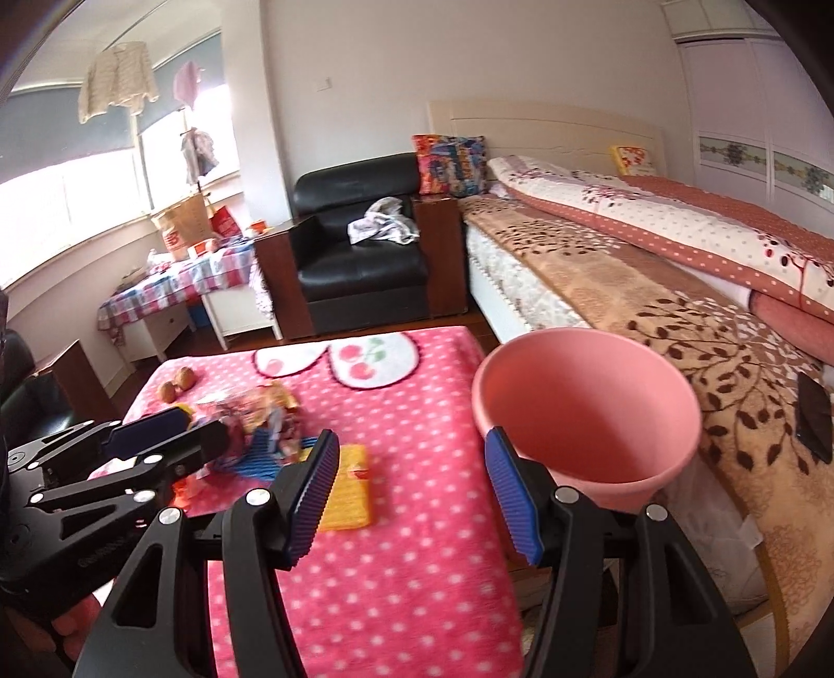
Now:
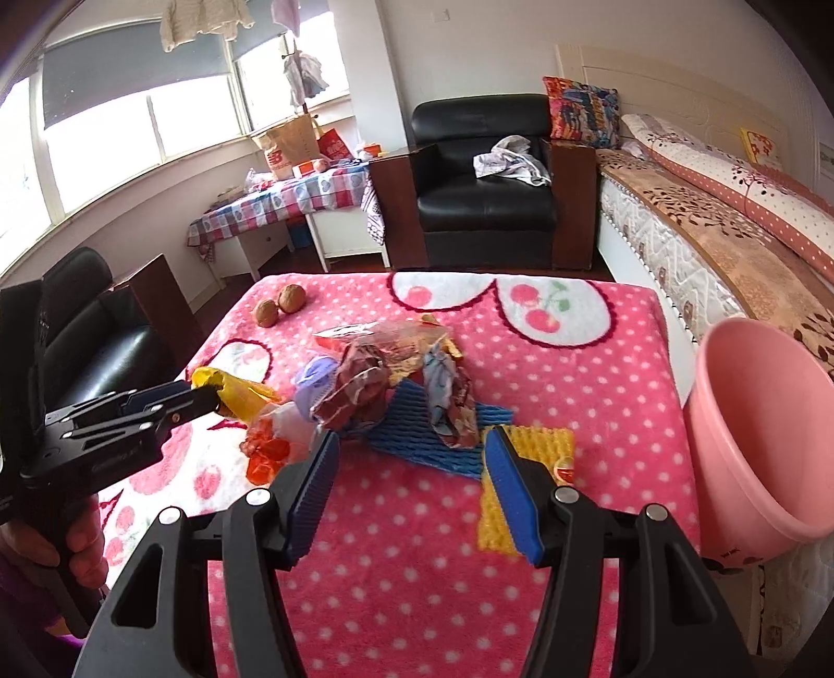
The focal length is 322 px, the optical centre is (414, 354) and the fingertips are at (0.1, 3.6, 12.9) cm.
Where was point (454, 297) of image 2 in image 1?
[299, 363]
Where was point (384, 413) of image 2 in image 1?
[245, 452]
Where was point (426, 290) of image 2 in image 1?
[279, 361]
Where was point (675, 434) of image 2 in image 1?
[457, 435]
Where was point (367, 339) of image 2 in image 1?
[222, 402]
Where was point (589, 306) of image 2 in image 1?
[400, 353]
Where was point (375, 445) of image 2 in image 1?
[241, 472]
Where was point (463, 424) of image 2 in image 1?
[290, 449]
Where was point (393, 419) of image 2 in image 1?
[251, 455]
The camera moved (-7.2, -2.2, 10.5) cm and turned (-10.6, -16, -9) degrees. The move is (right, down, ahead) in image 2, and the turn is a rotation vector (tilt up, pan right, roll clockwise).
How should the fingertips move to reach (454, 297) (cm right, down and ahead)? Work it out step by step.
In image 1: (299, 363)
Lens distortion: too large to triangulate
Estimated depth ≈ 33.0 cm
Right of the camera ≈ 4.2 cm
Down from the camera ≈ -6.0 cm
From the fingertips = (right, down, depth) - fingertips = (4.2, -6.0, 33.0) - (0.1, 3.6, 12.9) = (4.1, -9.6, 20.1) cm
Would closing now pinch that exact spot? no
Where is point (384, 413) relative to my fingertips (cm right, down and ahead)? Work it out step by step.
In image 1: (245, 452)
Lens distortion: too large to triangulate
Estimated depth ≈ 22.3 cm
Right of the camera = (x - centre x) · depth / focal length = (384 - 414) · 22.3 / 322 = -2.1 cm
Down from the camera = (y - centre y) · depth / focal length = (413 - 354) · 22.3 / 322 = 4.1 cm
From the fingertips = (right, down, depth) - fingertips = (-2.1, 4.1, 22.3) - (0.1, 3.6, 12.9) = (-2.2, 0.5, 9.4) cm
Would closing now pinch that exact spot? no
